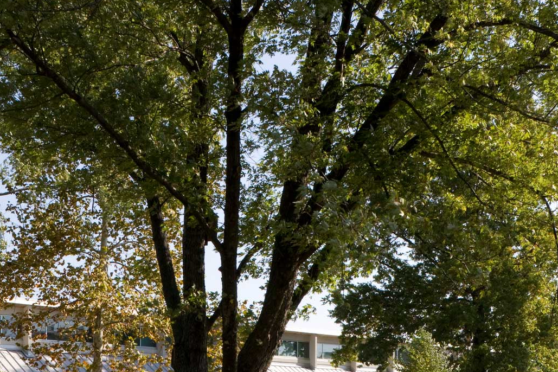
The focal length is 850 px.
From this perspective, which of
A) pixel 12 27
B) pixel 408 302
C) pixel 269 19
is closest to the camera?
pixel 12 27

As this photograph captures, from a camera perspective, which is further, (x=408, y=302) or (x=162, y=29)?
(x=408, y=302)

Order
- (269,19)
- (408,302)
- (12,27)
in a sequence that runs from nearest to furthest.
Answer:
(12,27) → (269,19) → (408,302)

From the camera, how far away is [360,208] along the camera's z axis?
856 cm

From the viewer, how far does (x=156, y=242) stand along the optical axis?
482 inches

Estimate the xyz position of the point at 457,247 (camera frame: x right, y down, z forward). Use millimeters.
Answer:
(2063, 723, 9992)

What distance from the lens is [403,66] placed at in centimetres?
1052

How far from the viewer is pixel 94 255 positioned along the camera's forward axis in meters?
26.9

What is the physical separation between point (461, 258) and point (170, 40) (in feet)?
16.4

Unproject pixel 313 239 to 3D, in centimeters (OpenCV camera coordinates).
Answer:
(33, 54, 834)

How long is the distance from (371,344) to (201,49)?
3698 centimetres

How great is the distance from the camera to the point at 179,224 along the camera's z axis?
721 inches

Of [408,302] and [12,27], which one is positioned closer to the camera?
[12,27]

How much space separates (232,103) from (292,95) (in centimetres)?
76

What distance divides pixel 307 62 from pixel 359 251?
253 cm

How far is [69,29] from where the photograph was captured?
9.43 metres

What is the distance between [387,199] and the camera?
915cm

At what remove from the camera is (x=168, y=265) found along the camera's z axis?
1205 centimetres

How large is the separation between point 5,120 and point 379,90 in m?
4.50

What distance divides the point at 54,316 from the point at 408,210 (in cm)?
2055

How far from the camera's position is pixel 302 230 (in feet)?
30.2

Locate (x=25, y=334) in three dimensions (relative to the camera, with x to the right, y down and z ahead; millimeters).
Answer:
(-8494, 4952, 27583)
